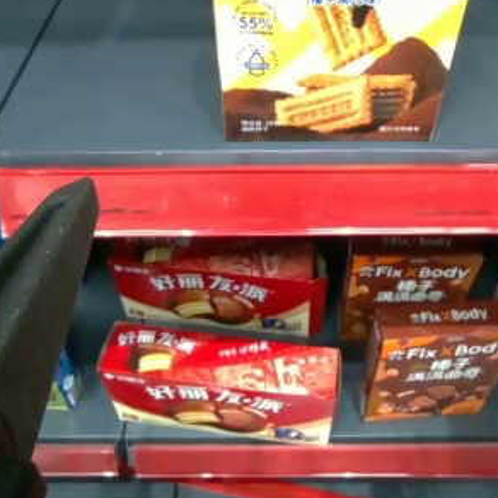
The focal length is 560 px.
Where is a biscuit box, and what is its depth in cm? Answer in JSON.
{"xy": [246, 387], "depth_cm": 50.6}
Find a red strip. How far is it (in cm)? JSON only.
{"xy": [309, 497], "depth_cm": 60.1}
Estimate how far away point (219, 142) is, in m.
0.28
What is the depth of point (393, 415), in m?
0.55
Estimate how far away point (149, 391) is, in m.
0.53
